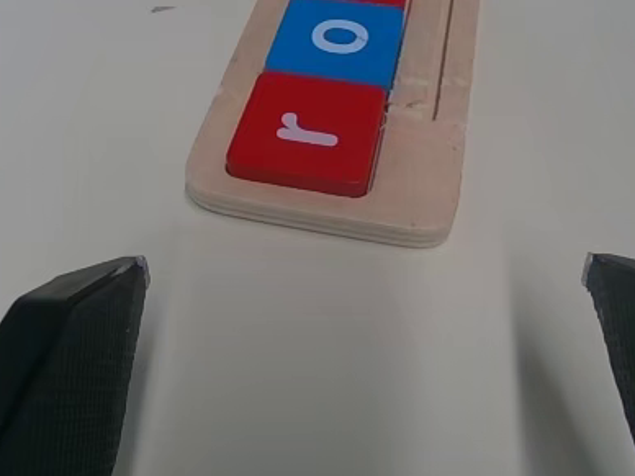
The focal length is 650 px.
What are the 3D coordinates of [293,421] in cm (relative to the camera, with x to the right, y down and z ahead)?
(-0.4, 3.0, 10.6)

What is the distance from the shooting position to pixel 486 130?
0.464 ft

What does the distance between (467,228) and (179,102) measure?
0.229 ft

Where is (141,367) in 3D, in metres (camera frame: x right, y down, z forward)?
(-0.030, 0.022, 0.110)

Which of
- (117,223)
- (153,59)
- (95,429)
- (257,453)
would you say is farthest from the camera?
(153,59)

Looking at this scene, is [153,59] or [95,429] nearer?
[95,429]

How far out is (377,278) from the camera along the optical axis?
12.0 cm

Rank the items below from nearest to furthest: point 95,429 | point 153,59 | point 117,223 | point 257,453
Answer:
1. point 95,429
2. point 257,453
3. point 117,223
4. point 153,59

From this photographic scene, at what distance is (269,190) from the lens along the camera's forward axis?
124 millimetres

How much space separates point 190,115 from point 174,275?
0.042m

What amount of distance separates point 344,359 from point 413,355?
0.012 m

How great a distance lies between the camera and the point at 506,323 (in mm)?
116

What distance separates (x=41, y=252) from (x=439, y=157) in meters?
0.079

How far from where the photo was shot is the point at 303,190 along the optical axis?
12.4 centimetres

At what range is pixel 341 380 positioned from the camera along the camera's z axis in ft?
0.361

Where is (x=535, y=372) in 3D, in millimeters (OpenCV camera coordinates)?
(37, 23, 111)

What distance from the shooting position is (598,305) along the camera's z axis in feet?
0.335

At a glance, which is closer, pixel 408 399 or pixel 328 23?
pixel 408 399

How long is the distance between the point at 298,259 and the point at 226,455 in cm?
3.8

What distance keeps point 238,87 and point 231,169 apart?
0.024 meters

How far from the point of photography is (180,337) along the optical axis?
4.47 inches

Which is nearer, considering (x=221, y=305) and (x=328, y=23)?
(x=221, y=305)

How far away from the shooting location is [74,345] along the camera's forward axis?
0.074 m
